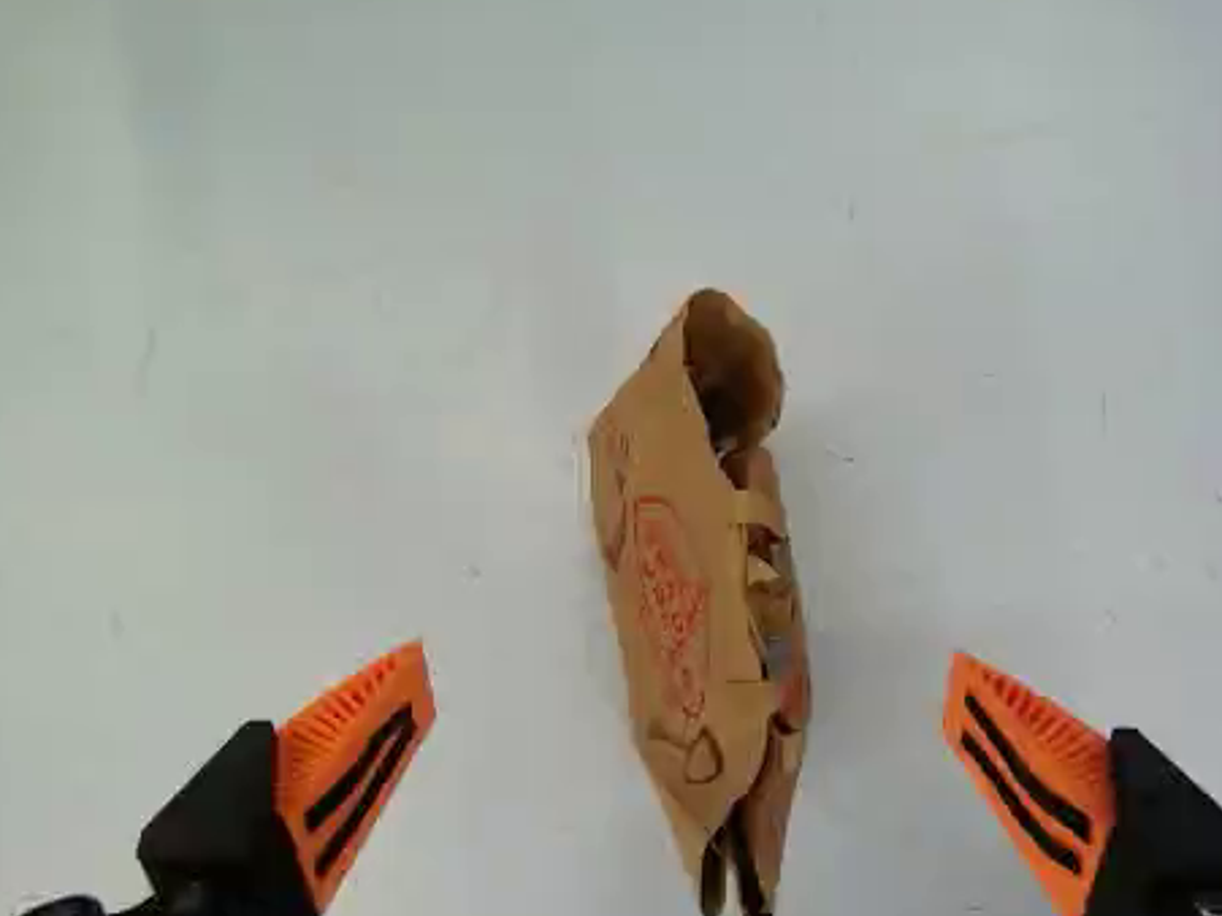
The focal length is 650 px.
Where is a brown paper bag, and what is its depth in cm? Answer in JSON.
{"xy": [681, 475], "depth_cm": 44.4}
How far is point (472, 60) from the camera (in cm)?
70.9
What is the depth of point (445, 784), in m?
0.737
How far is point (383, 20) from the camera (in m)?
0.718
